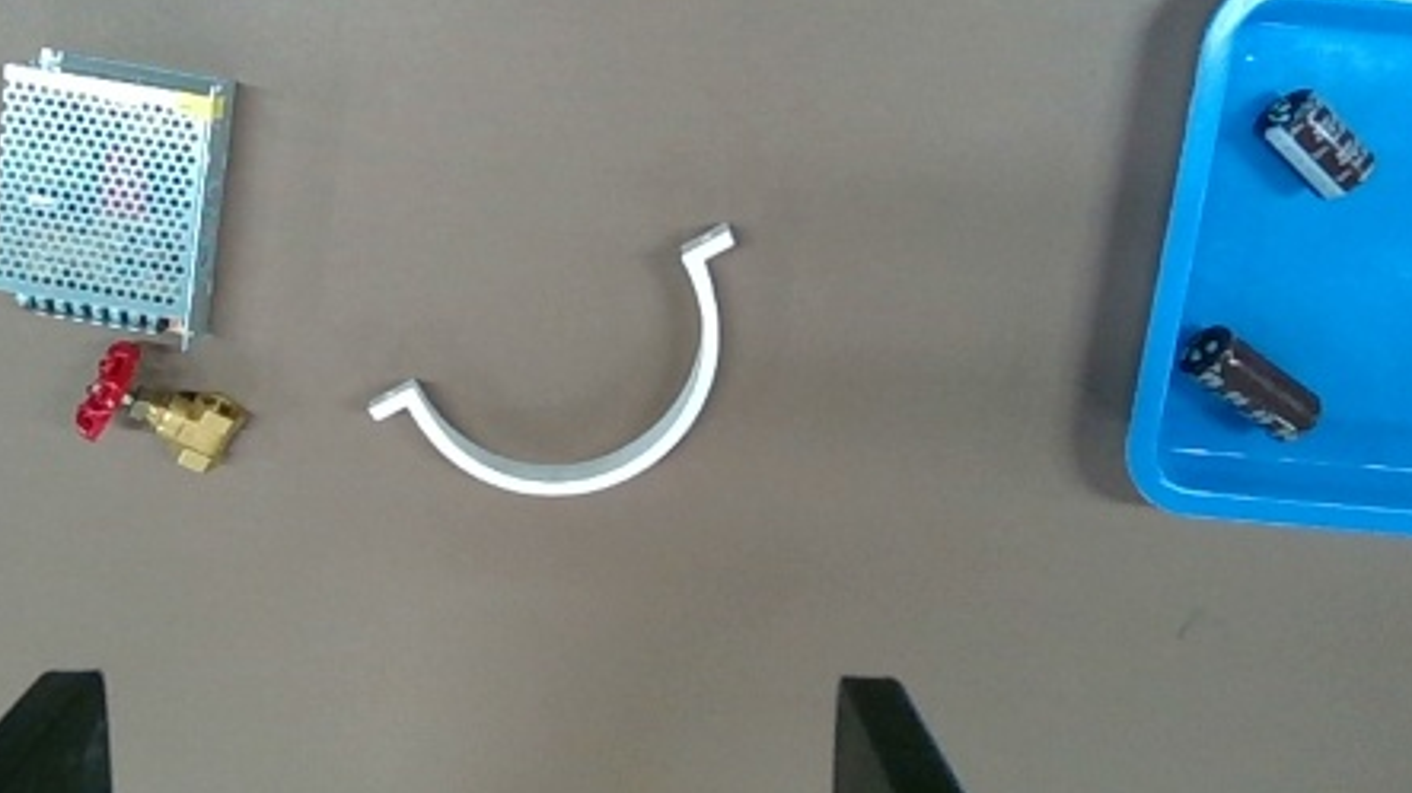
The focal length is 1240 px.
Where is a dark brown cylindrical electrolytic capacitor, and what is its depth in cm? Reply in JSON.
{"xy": [1222, 358], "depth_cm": 58.7}
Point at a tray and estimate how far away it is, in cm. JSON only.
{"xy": [1400, 294], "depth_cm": 60.7}
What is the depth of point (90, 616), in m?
0.666
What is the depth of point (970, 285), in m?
0.615
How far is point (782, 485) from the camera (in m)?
0.639
